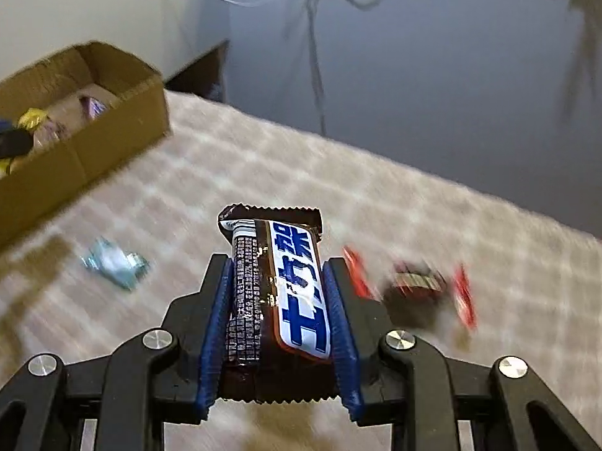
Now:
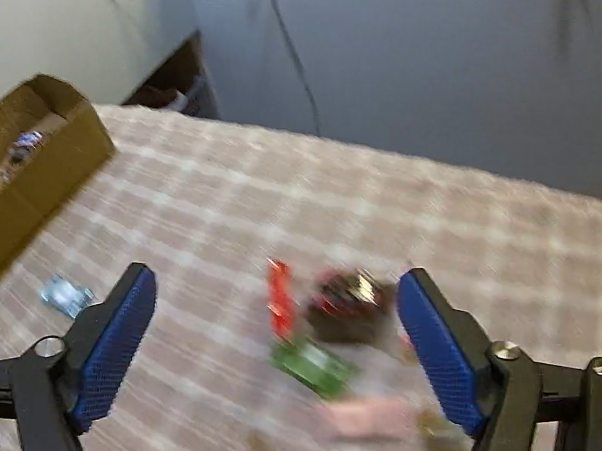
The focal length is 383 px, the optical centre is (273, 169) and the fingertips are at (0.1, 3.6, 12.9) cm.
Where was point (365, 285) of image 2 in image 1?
[433, 276]
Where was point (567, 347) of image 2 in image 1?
[575, 348]
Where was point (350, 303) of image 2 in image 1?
[424, 288]
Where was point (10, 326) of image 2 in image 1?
[40, 286]
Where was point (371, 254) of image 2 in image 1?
[424, 256]
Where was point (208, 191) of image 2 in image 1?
[271, 183]
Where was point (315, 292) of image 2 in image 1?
[393, 278]
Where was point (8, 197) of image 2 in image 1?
[63, 154]
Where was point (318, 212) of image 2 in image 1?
[376, 215]
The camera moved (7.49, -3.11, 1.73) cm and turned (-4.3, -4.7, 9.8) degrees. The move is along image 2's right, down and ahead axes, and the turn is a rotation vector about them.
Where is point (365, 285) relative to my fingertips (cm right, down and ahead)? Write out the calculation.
Same point in image 1: (433, 276)
Lens distortion: too large to triangulate
Depth by eye ~ 19.0 cm
Right of the camera ~ 4.8 cm
Down from the camera ~ 6.1 cm
From the fingertips = (right, down, depth) - fingertips = (4.8, 6.1, 19.0) - (0.1, 3.6, 12.9) = (4.7, 2.5, 6.1) cm
If I closed now, would that point be between the fingertips? no
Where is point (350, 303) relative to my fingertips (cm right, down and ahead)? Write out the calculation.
Same point in image 1: (424, 288)
Lens distortion: too large to triangulate
Depth by eye ~ 18.4 cm
Right of the camera ~ 3.9 cm
Down from the camera ~ 6.8 cm
From the fingertips = (right, down, depth) - fingertips = (3.9, 6.8, 18.4) - (0.1, 3.6, 12.9) = (3.8, 3.2, 5.5) cm
If I closed now, would that point be between the fingertips? no
